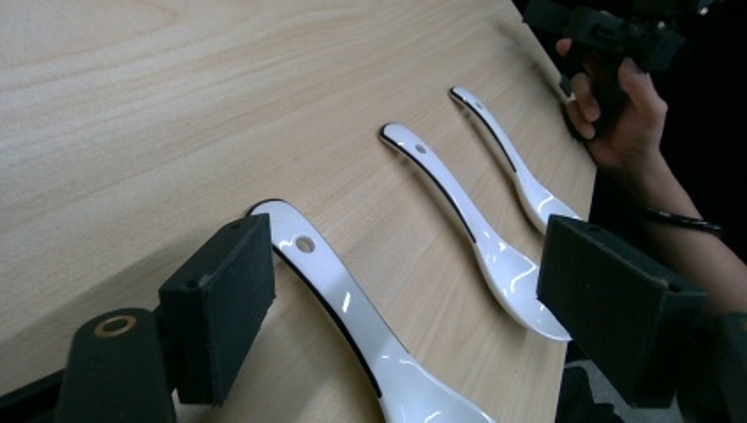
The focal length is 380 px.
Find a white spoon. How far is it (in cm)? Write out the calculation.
Location: (510, 268)
Edges: (406, 128), (558, 339)
Size in the image = √((558 - 406)² + (339 - 128)²) = 260 px
Real size ≈ 12.1 cm
Distance from the camera = focal length × real size / size in the image = 380 × 12.1 / 260 = 17.7 cm
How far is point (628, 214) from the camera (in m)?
0.409
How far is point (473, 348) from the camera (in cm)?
16.3
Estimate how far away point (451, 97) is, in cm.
24.8
